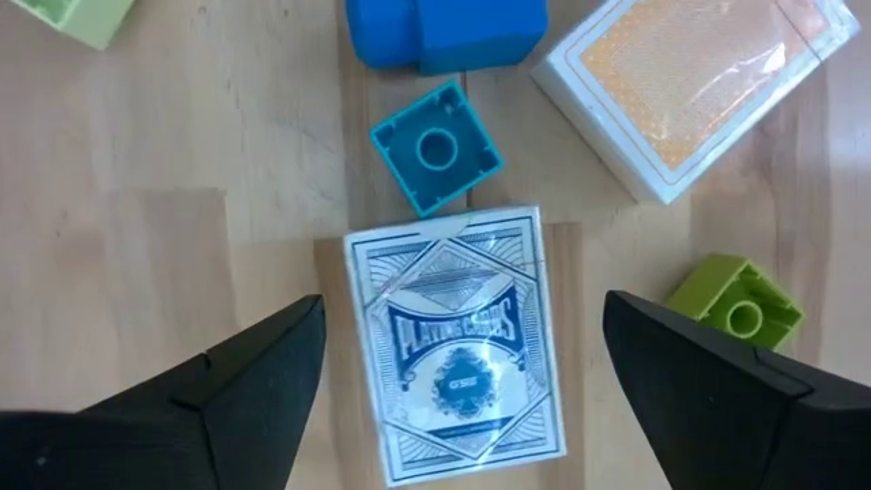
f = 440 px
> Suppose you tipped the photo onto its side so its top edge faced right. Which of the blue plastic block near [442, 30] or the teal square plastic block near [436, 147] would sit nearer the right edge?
the blue plastic block
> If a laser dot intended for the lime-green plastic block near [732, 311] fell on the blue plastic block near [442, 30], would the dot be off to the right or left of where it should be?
left
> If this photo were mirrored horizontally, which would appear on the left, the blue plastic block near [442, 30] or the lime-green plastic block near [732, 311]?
the lime-green plastic block
